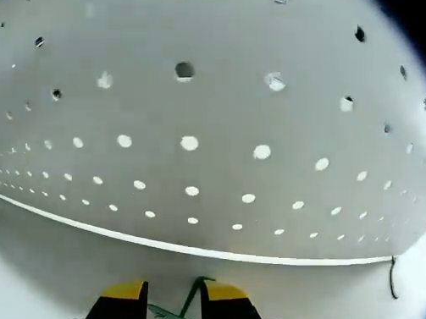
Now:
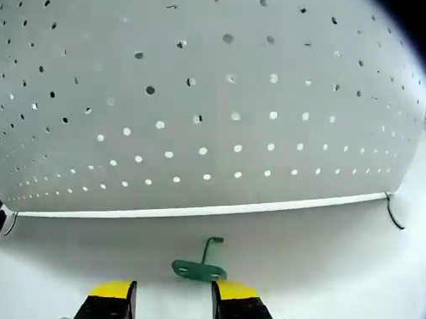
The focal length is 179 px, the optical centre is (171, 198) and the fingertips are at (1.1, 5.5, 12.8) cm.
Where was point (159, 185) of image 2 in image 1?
[152, 216]
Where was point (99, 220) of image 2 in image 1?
[75, 230]
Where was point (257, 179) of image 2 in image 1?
[258, 232]
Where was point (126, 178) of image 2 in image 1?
[116, 202]
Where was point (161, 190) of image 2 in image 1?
[151, 220]
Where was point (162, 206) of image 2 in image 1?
[148, 236]
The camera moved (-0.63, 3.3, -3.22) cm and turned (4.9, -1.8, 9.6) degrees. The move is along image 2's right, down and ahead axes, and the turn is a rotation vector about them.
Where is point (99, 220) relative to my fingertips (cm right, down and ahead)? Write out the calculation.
Same point in image 1: (75, 230)
Lens distortion: too large to triangulate
Depth ≈ 21.1 cm
Right of the camera ≈ -9.1 cm
Down from the camera ≈ 2.8 cm
Offset = (right, down, depth) − fingertips = (-9.1, 2.8, 21.1) − (1.1, 5.5, 12.8) = (-10.2, -2.7, 8.3) cm
If I closed now, would that point be between the fingertips? no
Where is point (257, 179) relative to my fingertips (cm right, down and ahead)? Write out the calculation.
Same point in image 1: (258, 232)
Lens distortion: large, but it mostly cancels out here
With the camera's turn undone = (258, 232) rotated by (-4.9, 1.8, -9.6) degrees = (273, 233)
Shift in y = 233 − 179 = 54 px
Pixels from centre = 233 − 198 = 35 px
Depth = (focal length × move down − pixels from centre × move ahead) ÷ shift = (179 × 3.3 − 35 × (-3.22)) ÷ 54 = (590.7 − (-112.7)) ÷ 54 = 703.4 ÷ 54 = 13.0 cm
Right of the camera ≈ 6.7 cm
Down from the camera ≈ -1.4 cm
Offset = (right, down, depth) − fingertips = (6.7, -1.4, 13.0) − (1.1, 5.5, 12.8) = (5.6, -6.9, 0.2) cm
If I closed now, would that point be between the fingertips? no
